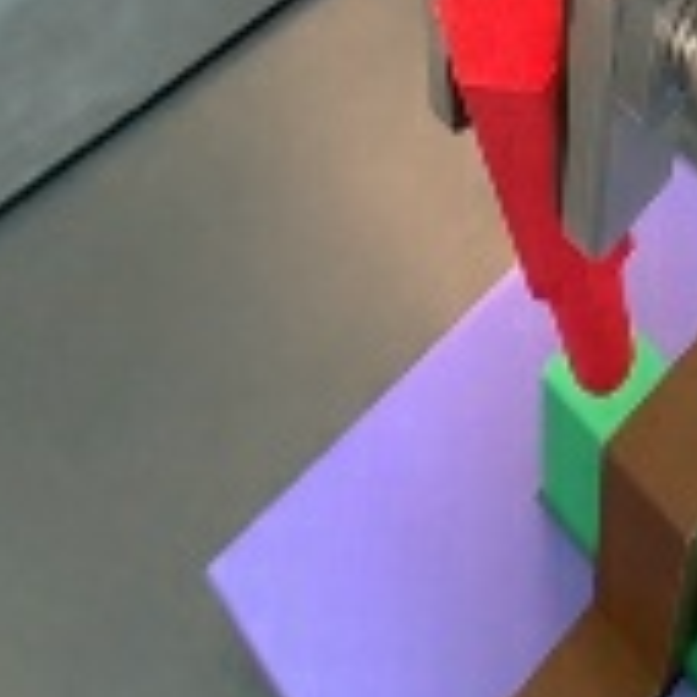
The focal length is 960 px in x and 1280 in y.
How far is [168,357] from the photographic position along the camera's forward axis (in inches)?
17.91

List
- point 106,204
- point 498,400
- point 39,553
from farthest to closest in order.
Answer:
point 106,204, point 39,553, point 498,400

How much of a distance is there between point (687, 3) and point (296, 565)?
0.248 meters

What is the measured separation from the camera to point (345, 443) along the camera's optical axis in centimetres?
35.4

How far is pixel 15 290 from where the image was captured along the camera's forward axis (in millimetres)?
489

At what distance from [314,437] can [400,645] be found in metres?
0.120

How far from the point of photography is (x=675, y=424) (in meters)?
0.244

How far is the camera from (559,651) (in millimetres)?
294

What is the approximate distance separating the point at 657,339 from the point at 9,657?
270 millimetres

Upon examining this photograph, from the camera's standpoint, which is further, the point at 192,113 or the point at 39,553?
the point at 192,113

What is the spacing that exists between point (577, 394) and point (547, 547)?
0.183ft

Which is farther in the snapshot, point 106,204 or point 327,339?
point 106,204

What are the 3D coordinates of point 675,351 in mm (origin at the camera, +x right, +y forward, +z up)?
(124, 349, -1)

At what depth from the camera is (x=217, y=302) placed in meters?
0.466

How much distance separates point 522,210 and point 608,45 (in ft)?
0.128

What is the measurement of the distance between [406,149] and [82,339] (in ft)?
0.561

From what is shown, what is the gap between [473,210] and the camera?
0.467 meters

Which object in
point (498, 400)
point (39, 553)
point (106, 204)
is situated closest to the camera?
point (498, 400)

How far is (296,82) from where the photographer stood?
0.527 meters

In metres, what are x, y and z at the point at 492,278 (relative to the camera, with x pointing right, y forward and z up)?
(0.068, 0.446, 0.025)

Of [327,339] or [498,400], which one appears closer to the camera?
[498,400]

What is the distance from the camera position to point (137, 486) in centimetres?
42.6

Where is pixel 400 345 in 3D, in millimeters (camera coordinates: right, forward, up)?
(25, 437, 1)
